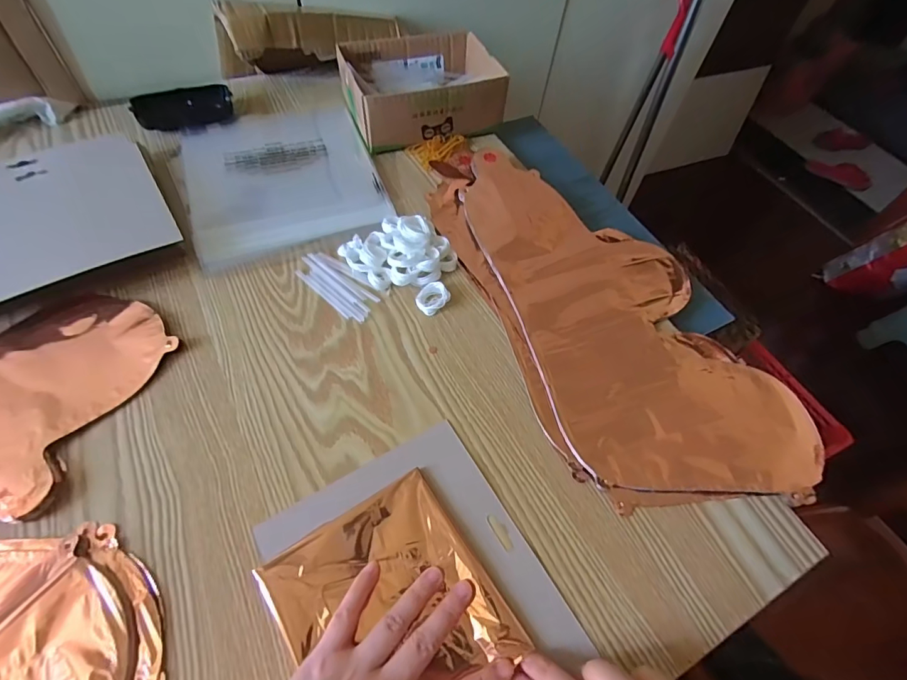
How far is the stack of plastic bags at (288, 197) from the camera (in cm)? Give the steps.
Edges: (189, 216), (374, 164)
Real size ≈ 22.4 cm
Apparent size = √((374 - 189)² + (216 - 164)²) = 192 px
Focal length ≈ 450 px
Depth = focal length · real size / apparent size = 450 · 22.4 / 192 = 52.5 cm
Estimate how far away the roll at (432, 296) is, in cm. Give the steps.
Edges: (419, 310), (445, 285)
Real size ≈ 3.4 cm
Apparent size = √((445 - 419)² + (310 - 285)²) = 36 px
Depth = focal length · real size / apparent size = 450 · 3.4 / 36 = 42.5 cm
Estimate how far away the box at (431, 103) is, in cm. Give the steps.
Edges: (341, 88), (508, 88)
Real size ≈ 21.2 cm
Apparent size = 508 - 341 = 167 px
Depth = focal length · real size / apparent size = 450 · 21.2 / 167 = 57.1 cm
